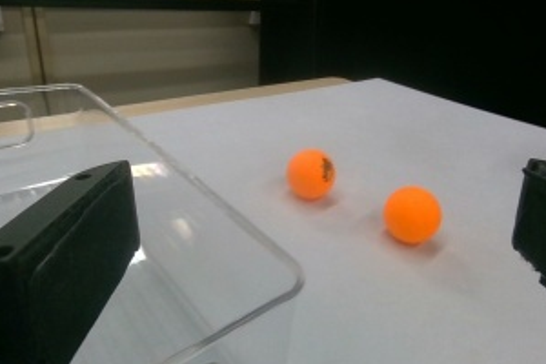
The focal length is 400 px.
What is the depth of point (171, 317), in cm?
20.6
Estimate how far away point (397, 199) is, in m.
0.274
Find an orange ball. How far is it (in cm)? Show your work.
Position in the image: (310, 171)
Endpoints: (310, 150), (310, 199)
Size in pixels = 199 - 150 = 49 px
Real size ≈ 3.9 cm
Depth = focal length * real size / size in pixels = 400 * 3.9 / 49 = 31.8 cm
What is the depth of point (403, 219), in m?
0.267
